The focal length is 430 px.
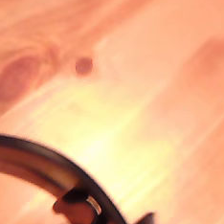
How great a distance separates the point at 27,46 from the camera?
0.908 ft

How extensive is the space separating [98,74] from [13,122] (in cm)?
5.9

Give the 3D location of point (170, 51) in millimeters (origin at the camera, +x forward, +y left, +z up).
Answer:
(298, -40, 42)

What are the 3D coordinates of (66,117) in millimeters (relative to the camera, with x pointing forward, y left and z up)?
(270, 27, -3)

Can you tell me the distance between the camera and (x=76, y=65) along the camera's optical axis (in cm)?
28.0

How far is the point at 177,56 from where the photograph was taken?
0.298 meters

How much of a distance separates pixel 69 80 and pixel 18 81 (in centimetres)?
2.9

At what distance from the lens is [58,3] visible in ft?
0.948

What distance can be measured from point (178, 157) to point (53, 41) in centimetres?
10.7

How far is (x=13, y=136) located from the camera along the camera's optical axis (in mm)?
243

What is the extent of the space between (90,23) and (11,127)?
3.31 inches

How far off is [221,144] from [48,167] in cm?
11.6

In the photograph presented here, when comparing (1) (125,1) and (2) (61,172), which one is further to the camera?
(1) (125,1)

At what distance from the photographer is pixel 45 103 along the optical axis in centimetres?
27.0

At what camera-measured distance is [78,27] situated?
0.287m

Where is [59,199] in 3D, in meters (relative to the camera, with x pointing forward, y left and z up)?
(0.257, 0.029, -0.050)

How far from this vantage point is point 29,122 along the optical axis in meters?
0.265

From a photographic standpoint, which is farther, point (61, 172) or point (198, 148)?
point (198, 148)

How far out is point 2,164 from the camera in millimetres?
255

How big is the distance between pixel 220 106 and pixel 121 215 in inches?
4.15
